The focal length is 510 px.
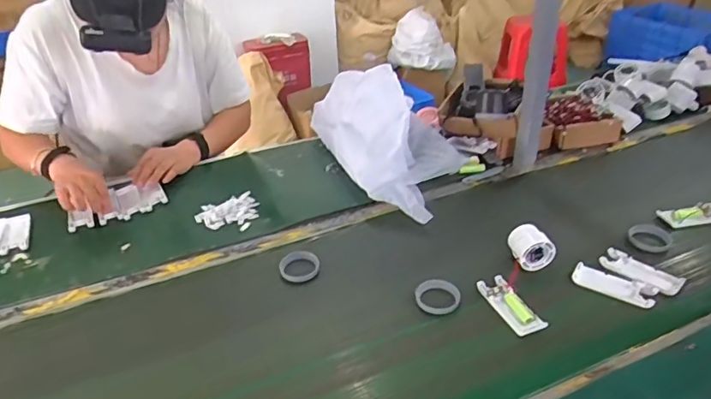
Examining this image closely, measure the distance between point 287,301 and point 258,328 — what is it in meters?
0.055

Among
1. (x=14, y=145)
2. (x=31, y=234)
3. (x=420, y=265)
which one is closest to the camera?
(x=420, y=265)

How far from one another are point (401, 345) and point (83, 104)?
0.784 meters

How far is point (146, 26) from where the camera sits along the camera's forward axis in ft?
2.766

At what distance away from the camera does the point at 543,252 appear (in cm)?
74.6

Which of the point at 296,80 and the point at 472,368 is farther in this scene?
the point at 296,80

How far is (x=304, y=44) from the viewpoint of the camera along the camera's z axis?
2.757 m

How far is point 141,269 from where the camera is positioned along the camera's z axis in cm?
78.5

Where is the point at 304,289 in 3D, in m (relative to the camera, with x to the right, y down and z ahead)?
(-0.076, 0.134, 0.760)

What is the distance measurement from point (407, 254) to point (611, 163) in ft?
1.776

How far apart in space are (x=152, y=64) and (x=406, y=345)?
77.5 cm

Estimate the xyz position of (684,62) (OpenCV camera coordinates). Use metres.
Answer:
(0.875, -0.364, 1.361)

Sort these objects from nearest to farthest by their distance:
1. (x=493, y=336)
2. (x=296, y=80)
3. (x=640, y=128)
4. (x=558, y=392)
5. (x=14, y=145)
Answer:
(x=558, y=392), (x=493, y=336), (x=14, y=145), (x=640, y=128), (x=296, y=80)

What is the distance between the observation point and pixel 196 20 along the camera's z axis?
3.534 feet

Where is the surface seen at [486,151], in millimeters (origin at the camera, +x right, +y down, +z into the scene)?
(255, -95, 1000)

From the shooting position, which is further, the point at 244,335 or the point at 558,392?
the point at 244,335

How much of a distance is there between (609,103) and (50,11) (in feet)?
3.936

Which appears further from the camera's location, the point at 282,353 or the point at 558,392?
the point at 282,353

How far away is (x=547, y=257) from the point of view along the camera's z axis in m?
0.747

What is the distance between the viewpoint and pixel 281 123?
253.8cm

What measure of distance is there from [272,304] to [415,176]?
35.0cm

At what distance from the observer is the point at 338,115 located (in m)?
1.067

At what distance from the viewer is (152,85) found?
3.458 feet
